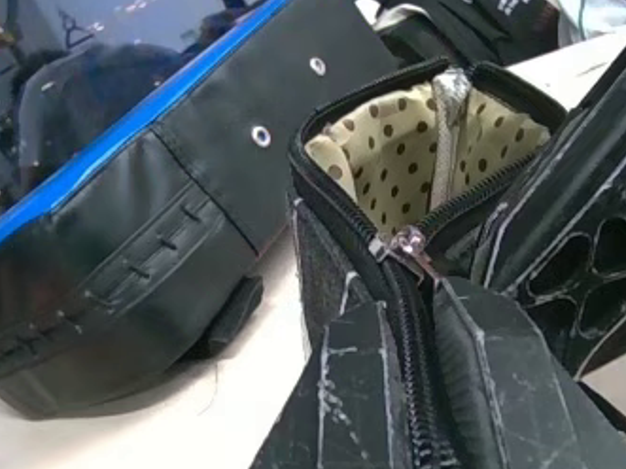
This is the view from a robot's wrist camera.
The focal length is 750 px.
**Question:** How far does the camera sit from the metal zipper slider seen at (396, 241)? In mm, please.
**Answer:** 105 mm

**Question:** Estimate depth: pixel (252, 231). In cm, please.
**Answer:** 41.9 cm

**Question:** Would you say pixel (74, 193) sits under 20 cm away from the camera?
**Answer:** nope

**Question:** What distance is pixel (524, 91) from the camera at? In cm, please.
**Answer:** 17.9 cm

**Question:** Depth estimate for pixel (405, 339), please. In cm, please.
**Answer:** 8.6 cm

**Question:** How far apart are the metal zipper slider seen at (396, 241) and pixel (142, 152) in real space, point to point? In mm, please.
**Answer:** 301 mm

